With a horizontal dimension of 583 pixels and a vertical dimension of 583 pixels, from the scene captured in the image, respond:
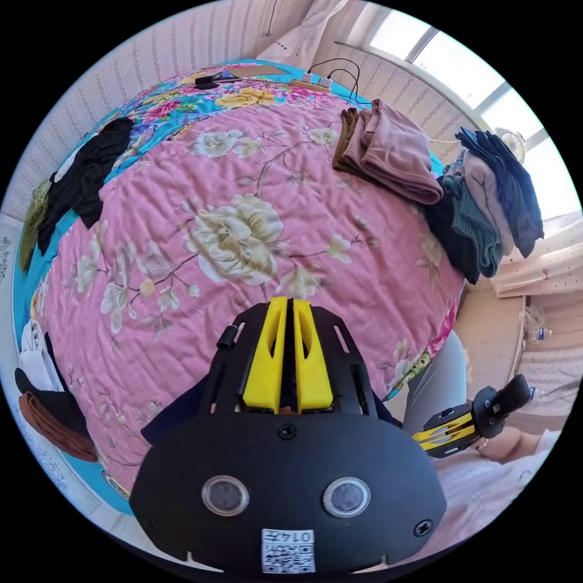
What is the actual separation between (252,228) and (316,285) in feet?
0.48

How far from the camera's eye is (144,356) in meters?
0.22

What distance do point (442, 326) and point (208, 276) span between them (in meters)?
0.56

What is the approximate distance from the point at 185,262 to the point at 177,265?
0.052 feet

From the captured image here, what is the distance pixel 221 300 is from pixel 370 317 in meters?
0.26

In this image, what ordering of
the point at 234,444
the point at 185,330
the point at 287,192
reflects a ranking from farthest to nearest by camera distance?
1. the point at 287,192
2. the point at 185,330
3. the point at 234,444

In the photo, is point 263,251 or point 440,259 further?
point 440,259

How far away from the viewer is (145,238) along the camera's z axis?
0.784ft

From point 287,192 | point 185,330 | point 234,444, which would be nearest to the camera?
point 234,444

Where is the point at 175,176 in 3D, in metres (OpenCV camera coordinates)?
(-0.246, -0.251, 0.249)

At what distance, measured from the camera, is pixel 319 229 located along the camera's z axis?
0.30 metres

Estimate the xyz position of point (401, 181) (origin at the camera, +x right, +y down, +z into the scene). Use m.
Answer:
(0.259, -0.280, 0.306)

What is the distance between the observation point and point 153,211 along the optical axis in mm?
240

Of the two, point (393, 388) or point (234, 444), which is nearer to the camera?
point (234, 444)

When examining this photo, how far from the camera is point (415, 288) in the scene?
0.32 m

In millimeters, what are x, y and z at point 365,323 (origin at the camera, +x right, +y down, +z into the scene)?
(129, 46, 287)

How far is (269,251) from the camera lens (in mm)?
281

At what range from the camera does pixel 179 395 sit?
0.22 metres

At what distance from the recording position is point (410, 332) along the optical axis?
30.5 cm

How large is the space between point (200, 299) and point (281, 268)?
5.71 inches

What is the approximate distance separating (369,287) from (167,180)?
460 millimetres

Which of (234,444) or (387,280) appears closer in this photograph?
(234,444)

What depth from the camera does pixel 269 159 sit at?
0.959ft
